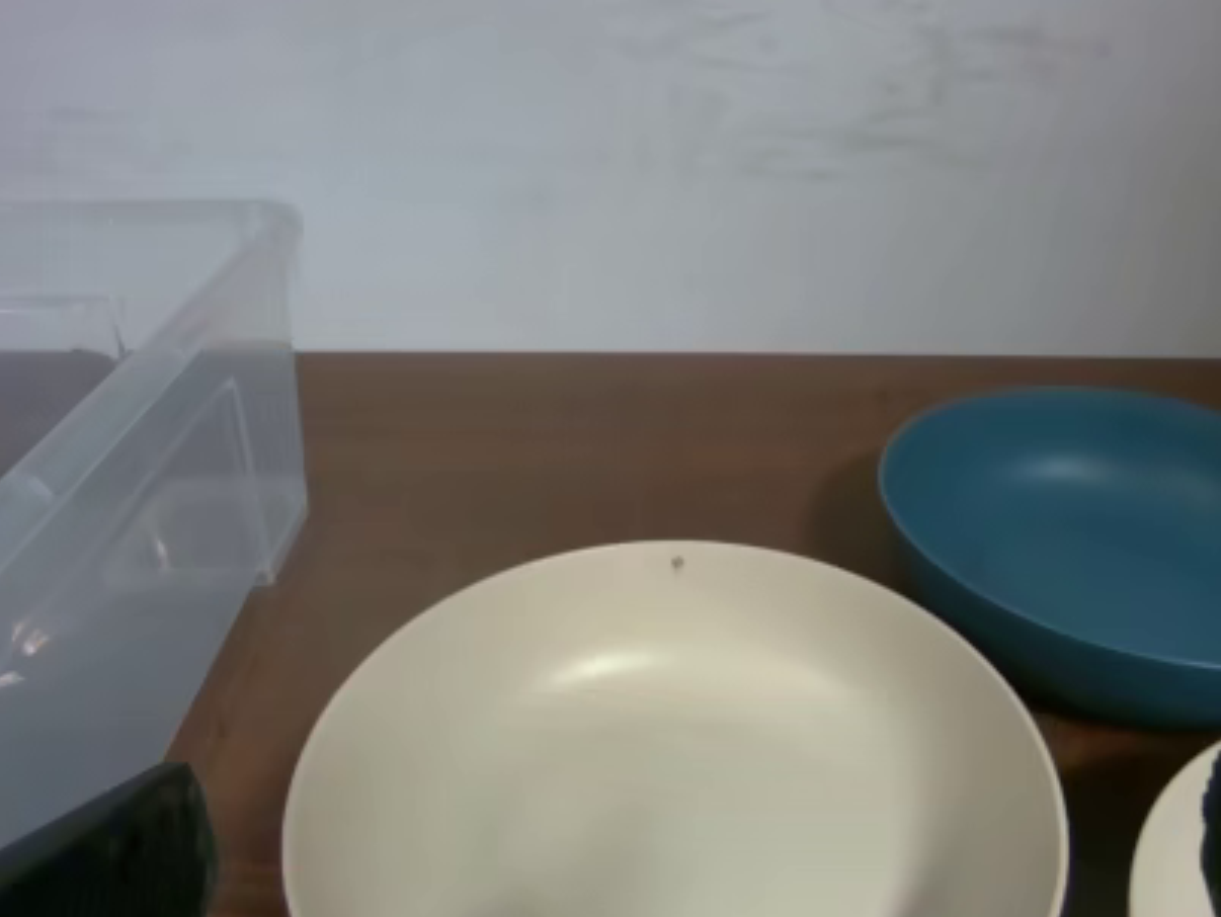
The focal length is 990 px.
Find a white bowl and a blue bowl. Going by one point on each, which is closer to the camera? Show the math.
White bowl: at (675, 778), depth ≈ 32.2 cm
Blue bowl: at (1189, 578), depth ≈ 42.1 cm
Comparison: 32.2 < 42.1
Closer: white bowl
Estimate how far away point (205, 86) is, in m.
0.55
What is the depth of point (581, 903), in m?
0.28
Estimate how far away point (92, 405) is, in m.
0.26
